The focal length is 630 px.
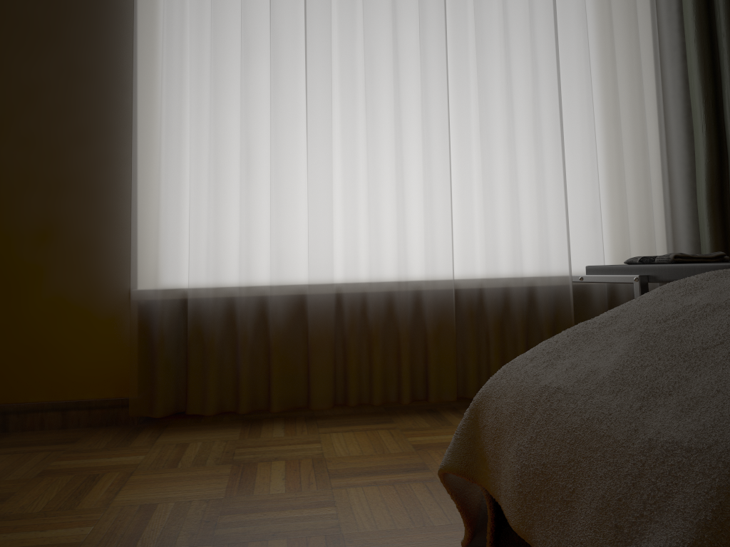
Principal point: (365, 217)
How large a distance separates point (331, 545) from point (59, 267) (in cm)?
153

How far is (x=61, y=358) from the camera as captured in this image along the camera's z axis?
2228 mm

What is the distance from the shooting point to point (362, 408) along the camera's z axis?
239cm

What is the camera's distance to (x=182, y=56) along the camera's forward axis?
2304 millimetres

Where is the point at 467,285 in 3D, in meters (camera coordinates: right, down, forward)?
(0.38, 0.26, 2.36)

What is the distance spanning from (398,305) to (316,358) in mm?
351

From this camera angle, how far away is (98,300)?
2.26 metres

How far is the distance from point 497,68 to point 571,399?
6.14 feet

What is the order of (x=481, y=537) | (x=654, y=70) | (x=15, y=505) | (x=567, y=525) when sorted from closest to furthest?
(x=567, y=525)
(x=481, y=537)
(x=15, y=505)
(x=654, y=70)

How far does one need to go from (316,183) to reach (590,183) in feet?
3.49

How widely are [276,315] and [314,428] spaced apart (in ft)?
1.33

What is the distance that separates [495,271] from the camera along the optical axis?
236 centimetres

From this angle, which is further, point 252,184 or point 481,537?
point 252,184

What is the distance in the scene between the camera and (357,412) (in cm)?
232

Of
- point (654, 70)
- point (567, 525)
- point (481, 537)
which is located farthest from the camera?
point (654, 70)

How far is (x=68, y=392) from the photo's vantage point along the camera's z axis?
87.4 inches

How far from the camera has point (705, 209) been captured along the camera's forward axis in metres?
2.41

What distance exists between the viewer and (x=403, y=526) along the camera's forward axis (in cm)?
129

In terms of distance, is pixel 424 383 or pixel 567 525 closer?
pixel 567 525

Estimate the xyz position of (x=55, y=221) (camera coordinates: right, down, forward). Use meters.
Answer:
(-1.11, 0.02, 2.26)

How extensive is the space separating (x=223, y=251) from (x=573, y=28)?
1.62 m

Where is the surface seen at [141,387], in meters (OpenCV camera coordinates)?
(-0.77, 0.59, 2.18)

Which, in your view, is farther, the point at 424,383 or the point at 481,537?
the point at 424,383
